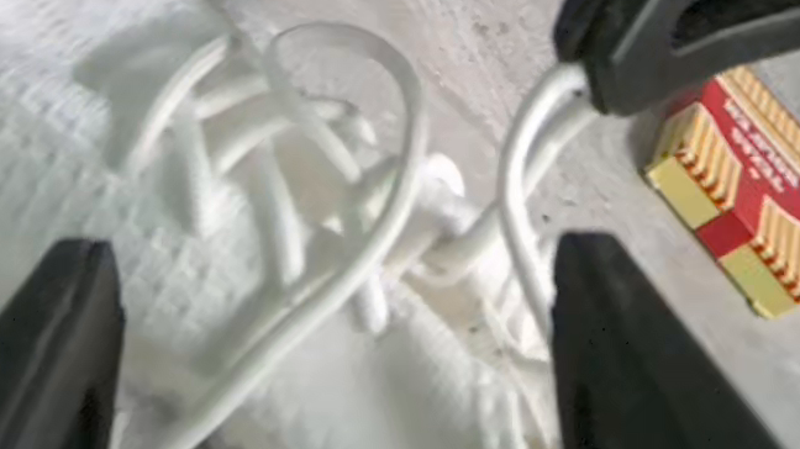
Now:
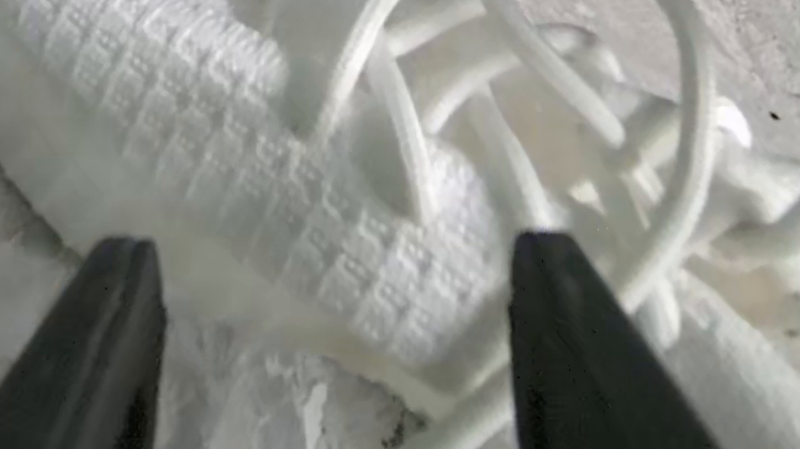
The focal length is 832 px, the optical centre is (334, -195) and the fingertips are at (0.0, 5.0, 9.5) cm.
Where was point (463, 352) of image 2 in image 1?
[226, 340]
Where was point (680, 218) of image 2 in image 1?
[387, 229]
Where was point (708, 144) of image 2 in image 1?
[415, 181]
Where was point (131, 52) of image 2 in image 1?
out of view
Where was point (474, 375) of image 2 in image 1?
[233, 356]
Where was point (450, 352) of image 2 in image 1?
[216, 341]
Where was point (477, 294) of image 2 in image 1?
[240, 293]
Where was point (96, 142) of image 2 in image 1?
out of view
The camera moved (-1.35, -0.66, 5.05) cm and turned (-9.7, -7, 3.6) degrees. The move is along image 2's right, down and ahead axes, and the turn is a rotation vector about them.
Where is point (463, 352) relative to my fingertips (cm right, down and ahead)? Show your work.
Same point in image 1: (226, 340)
Lens distortion: small
Without the rotation = (226, 340) rotated by (9.7, 7, -3.6) degrees = (360, 159)
Shift in y = 159 - 352 = -193 px
Pixels from centre = 159 - (-195) = 354 px
Depth = (focal length * move down - pixels from centre * move ahead) / shift = (832 * (-0.66) - 354 * 5.05) / (-193) = (-549.12 - 1787.7) / (-193) = -2336.82 / (-193) = 12.1 cm
Right of the camera ≈ 1.9 cm
Down from the camera ≈ 7.5 cm
From the fingertips = (right, down, depth) - fingertips = (1.9, 7.5, 12.1) - (0.0, 5.0, 9.5) = (1.9, 2.5, 2.6) cm
Between the fingers? no
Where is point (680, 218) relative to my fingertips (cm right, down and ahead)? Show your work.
Same point in image 1: (387, 229)
Lens distortion: small
Without the rotation = (387, 229) rotated by (9.7, 7, -3.6) degrees = (505, 63)
Shift in x = 505 - 680 = -175 px
Pixels from centre = 505 - 334 = 171 px
Depth = (focal length * move right - pixels from centre * move ahead) / shift = (832 * (-1.35) - 171 * 5.05) / (-175) = (-1123.2 - 863.55) / (-175) = -1986.75 / (-175) = 11.4 cm
Right of the camera ≈ 4.7 cm
Down from the camera ≈ 5.3 cm
From the fingertips = (right, down, depth) - fingertips = (4.7, 5.3, 11.4) - (0.0, 5.0, 9.5) = (4.7, 0.3, 1.9) cm
Between the fingers? maybe
